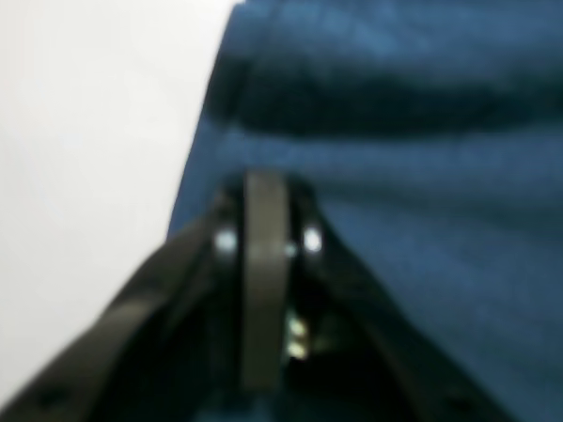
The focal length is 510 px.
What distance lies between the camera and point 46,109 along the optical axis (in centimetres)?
12.0

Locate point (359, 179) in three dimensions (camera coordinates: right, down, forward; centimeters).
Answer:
(1.8, -0.7, 12.0)

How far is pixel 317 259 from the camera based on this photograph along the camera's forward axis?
0.093m

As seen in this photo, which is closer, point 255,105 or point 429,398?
point 429,398

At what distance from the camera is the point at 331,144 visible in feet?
0.390

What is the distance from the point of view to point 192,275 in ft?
0.287

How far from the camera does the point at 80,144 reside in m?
0.120

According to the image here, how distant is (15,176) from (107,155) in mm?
23

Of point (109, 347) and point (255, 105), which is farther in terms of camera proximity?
point (255, 105)

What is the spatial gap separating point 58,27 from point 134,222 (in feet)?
0.161

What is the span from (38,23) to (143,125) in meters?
0.035

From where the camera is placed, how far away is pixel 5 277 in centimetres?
12.0

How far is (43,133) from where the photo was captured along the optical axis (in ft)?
0.394

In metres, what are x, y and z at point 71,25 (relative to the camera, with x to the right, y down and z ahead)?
(-0.049, -0.043, 0.120)

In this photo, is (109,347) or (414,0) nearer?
(109,347)

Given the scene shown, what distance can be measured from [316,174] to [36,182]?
67mm

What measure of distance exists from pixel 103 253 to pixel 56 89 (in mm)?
40

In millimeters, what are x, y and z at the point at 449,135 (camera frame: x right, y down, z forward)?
(38, -17, 119)

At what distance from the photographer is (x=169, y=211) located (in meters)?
0.119

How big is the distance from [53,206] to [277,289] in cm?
6.2

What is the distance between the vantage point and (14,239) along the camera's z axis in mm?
120
